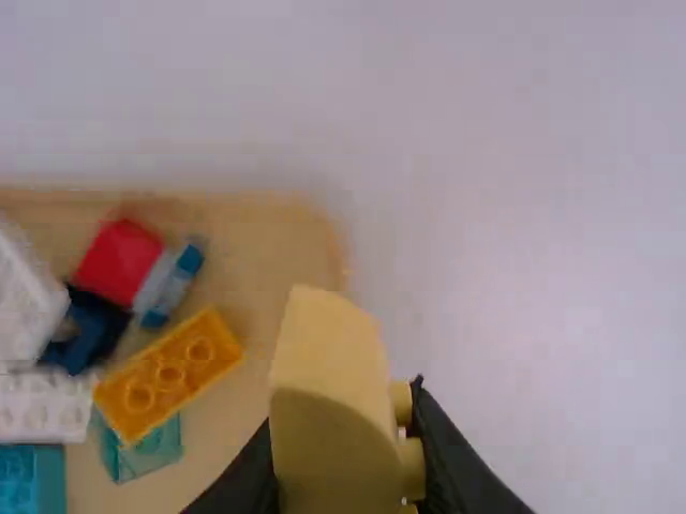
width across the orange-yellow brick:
1.3 inches
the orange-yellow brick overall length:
2.8 inches
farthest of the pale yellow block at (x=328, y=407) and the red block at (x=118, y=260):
the red block
